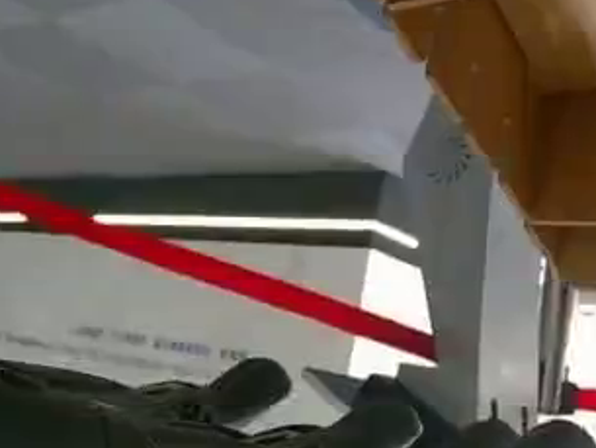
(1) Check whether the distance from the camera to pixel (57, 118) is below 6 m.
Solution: yes
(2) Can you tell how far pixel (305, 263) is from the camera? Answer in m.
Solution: 3.49
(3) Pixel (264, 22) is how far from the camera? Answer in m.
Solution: 2.28
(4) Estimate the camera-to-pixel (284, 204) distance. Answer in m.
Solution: 3.64
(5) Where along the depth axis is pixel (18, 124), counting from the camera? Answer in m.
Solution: 3.83
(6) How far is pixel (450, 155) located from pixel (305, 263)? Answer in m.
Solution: 2.09
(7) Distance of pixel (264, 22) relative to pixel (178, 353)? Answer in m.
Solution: 1.91
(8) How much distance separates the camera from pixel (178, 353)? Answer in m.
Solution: 3.78
